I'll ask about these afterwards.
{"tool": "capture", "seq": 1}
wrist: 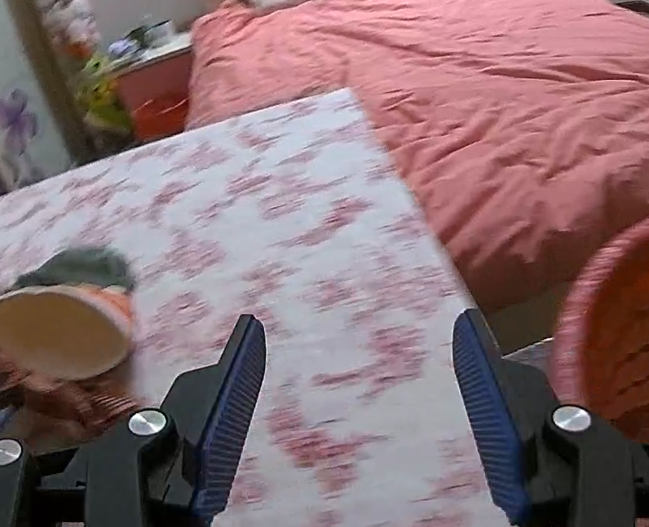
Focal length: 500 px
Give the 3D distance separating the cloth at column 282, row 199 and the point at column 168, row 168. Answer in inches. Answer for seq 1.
Roughly 5.9 inches.
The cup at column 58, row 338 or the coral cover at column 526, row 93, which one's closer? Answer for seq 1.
The cup.
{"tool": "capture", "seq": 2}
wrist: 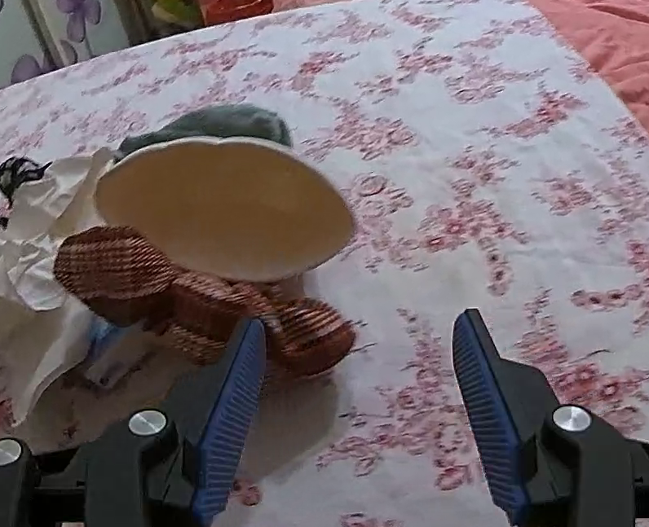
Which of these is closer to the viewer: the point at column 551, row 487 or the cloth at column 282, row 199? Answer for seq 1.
The point at column 551, row 487.
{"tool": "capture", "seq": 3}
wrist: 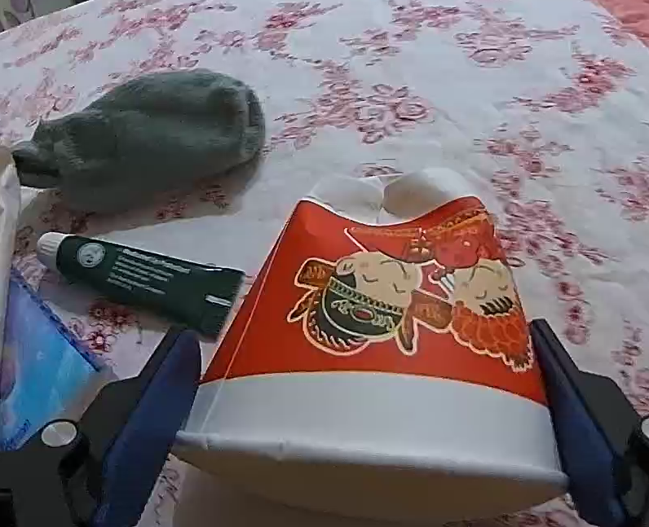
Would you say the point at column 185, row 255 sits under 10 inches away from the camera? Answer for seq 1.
No.
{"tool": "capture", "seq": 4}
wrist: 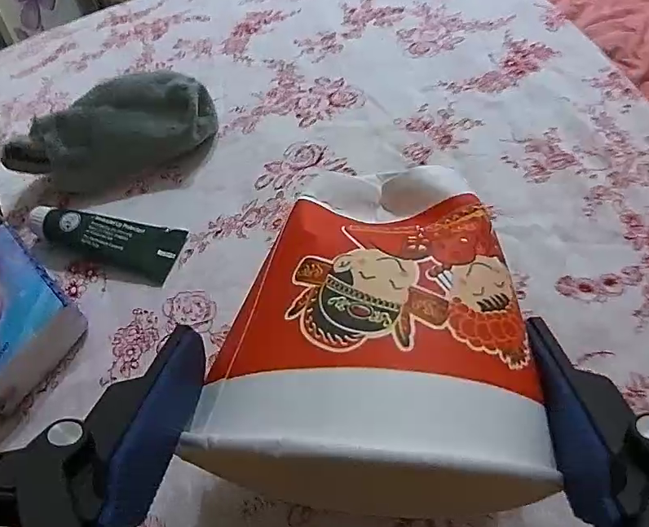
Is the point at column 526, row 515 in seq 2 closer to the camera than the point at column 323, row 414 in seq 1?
Yes.
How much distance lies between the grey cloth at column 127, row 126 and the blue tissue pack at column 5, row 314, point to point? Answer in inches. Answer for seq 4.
Roughly 3.8 inches.
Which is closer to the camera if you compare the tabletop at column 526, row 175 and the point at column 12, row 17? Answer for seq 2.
The tabletop at column 526, row 175.
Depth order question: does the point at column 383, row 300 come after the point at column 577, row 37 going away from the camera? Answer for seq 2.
No.
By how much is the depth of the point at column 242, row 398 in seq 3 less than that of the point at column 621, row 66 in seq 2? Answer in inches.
23.9 inches.
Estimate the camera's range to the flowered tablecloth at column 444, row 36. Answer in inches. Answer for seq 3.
Roughly 9.0 inches.
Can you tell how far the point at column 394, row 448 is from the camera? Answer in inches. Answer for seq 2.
Roughly 6.3 inches.
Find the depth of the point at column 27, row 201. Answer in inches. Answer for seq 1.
Roughly 19.3 inches.
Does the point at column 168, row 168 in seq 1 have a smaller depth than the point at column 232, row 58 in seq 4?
No.
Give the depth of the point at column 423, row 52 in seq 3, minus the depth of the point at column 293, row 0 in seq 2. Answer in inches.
-37.5 inches.
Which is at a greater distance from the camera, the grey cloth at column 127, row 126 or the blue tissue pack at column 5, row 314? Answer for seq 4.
The grey cloth.
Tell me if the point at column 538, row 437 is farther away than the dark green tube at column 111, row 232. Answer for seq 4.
No.
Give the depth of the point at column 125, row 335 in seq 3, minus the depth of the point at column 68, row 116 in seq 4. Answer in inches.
-2.0 inches.
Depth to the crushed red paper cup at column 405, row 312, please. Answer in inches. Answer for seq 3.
Roughly 3.7 inches.
